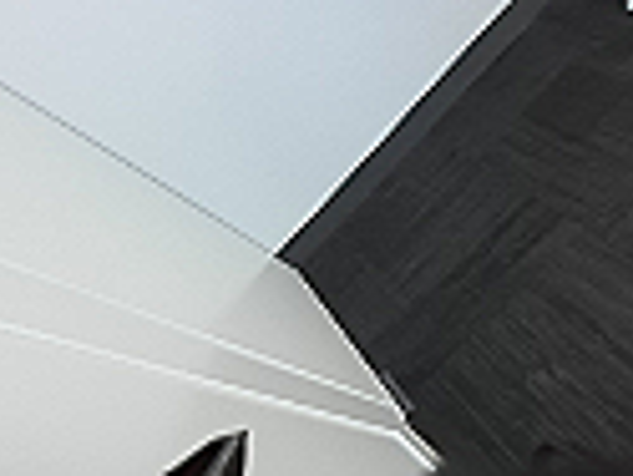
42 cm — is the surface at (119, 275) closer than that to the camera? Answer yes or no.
no
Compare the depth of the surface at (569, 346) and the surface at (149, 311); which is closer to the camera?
the surface at (149, 311)
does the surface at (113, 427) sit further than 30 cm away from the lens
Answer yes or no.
yes
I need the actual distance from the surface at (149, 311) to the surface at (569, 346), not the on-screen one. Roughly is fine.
77 cm
